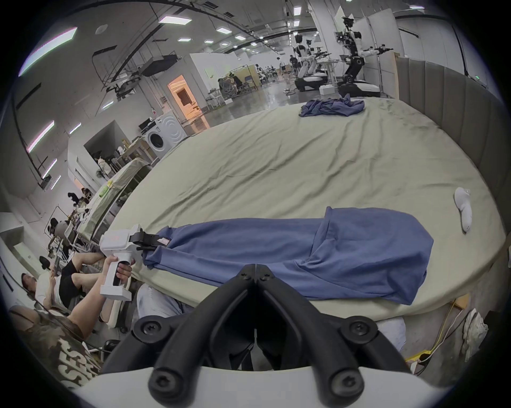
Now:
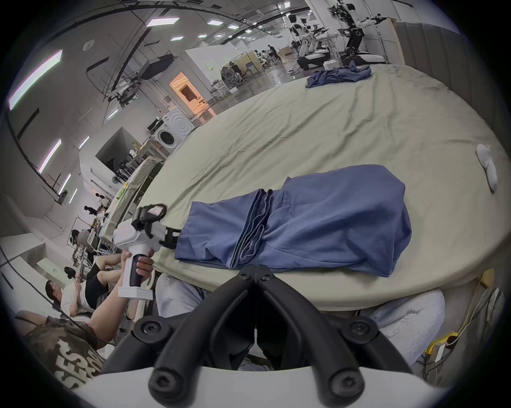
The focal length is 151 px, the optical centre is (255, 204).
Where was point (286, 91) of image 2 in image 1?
[280, 116]
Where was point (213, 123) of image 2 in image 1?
[205, 137]
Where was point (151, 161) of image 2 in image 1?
[137, 163]
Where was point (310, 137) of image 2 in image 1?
[295, 173]
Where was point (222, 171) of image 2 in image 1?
[210, 194]
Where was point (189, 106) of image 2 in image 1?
[183, 110]
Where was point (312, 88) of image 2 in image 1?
[304, 117]
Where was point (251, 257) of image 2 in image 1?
hidden
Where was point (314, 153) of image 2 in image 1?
[297, 190]
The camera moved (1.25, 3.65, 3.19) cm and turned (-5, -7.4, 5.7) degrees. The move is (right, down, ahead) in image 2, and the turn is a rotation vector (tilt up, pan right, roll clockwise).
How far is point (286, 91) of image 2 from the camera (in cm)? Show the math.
Same point in image 1: (280, 116)
Lens distortion: too large to triangulate
Estimated depth ~ 66.4 cm
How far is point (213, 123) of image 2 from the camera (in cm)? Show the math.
Same point in image 1: (205, 137)
Lens distortion: too large to triangulate
Estimated depth ~ 94.7 cm
